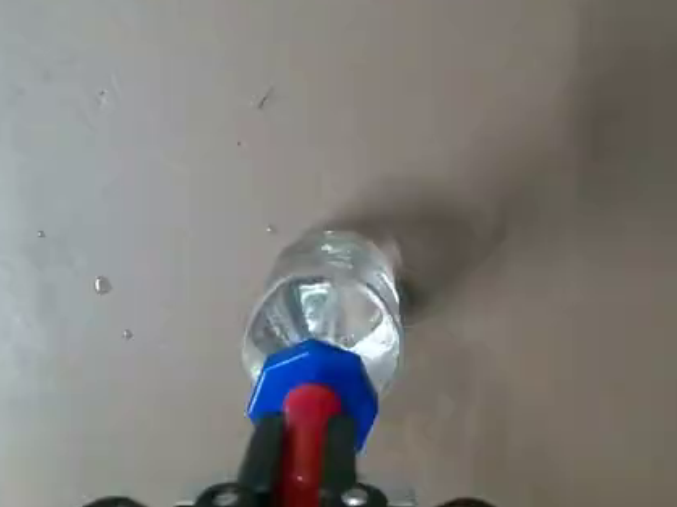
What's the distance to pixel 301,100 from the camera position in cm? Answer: 25.6 centimeters or so.
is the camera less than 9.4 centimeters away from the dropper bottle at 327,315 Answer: No.
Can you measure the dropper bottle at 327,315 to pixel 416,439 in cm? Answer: approx 12.1 centimeters
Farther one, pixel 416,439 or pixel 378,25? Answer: My answer is pixel 416,439.
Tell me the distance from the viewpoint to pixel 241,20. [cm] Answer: Close to 24.7 centimeters.
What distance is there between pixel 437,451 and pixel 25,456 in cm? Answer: About 20.0 centimeters apart.
